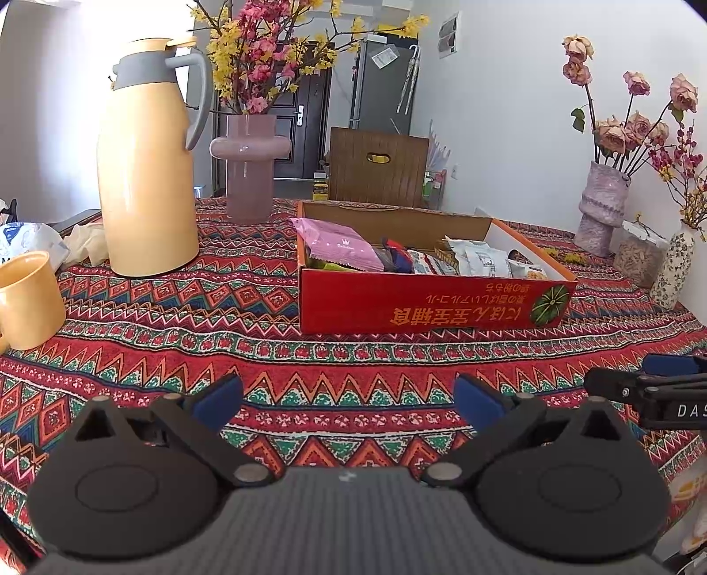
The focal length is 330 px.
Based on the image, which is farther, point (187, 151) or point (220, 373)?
point (187, 151)

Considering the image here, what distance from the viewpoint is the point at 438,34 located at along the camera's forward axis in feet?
6.499

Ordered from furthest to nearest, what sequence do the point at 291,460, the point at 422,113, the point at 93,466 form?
1. the point at 422,113
2. the point at 291,460
3. the point at 93,466

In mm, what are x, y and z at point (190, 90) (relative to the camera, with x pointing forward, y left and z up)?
(2188, 1355, 1749)

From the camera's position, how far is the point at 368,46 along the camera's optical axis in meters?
2.445

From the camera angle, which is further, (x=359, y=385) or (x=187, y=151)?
(x=187, y=151)

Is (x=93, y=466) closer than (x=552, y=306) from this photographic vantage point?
Yes

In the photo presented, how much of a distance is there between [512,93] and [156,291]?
164.2 centimetres

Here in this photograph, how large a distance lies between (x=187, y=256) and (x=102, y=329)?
0.170 meters

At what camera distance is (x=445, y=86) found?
199.6 centimetres

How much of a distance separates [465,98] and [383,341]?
2014 millimetres

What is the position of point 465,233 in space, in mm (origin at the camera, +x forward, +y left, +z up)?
(525, -195, 103)

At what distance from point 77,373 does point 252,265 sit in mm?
261

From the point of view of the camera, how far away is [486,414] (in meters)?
0.103

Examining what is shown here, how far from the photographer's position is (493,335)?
0.341m

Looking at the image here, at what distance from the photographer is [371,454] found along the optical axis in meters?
0.204

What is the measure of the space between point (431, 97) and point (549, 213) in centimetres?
173.5

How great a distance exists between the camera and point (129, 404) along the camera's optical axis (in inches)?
8.04

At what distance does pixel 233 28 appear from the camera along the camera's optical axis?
1.018 ft

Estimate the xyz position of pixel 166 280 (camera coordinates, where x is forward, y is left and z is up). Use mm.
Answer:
(371, 230, 19)

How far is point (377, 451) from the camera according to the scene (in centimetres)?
20.6

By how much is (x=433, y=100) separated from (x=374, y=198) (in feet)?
5.241

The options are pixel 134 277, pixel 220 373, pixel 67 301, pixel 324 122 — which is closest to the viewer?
pixel 220 373
